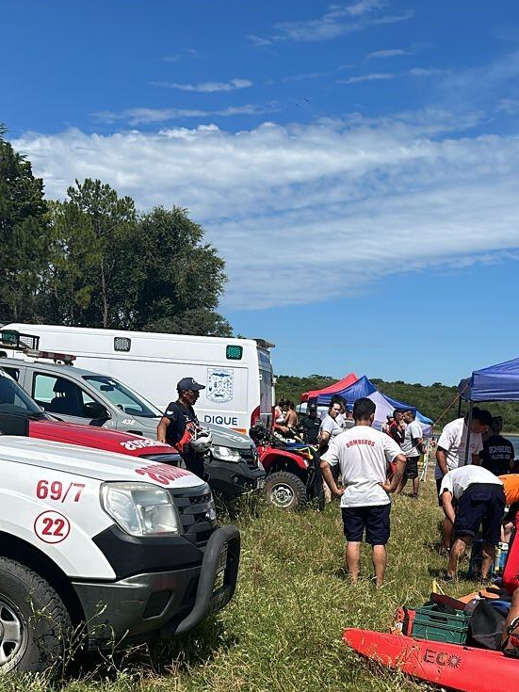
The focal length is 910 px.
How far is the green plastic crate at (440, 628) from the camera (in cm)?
595.3
